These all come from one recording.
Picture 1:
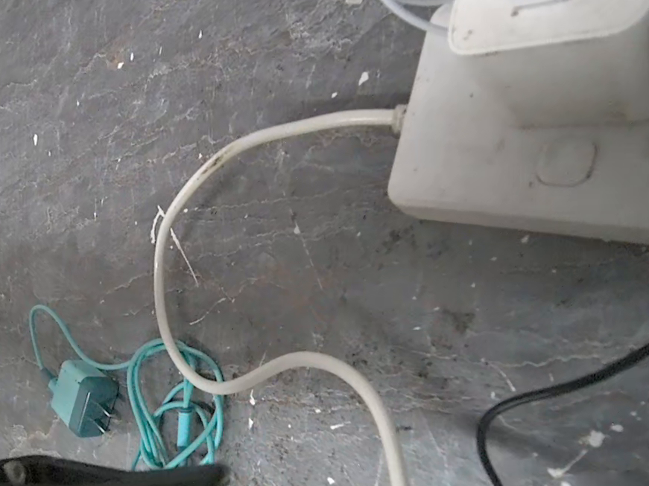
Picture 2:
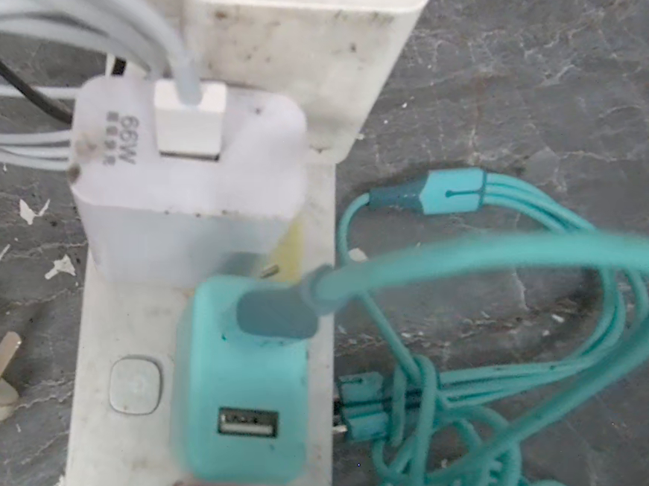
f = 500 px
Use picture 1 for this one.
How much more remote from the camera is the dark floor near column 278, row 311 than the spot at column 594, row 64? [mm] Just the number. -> 123
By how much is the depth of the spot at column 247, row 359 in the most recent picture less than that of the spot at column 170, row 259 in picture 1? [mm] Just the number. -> 235
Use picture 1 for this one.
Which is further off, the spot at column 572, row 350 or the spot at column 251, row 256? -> spot at column 251, row 256
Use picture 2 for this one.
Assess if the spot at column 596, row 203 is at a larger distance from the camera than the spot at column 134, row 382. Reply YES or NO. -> YES
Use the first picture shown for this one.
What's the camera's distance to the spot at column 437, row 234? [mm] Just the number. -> 253
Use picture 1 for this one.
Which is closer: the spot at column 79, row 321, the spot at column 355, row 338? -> spot at column 355, row 338
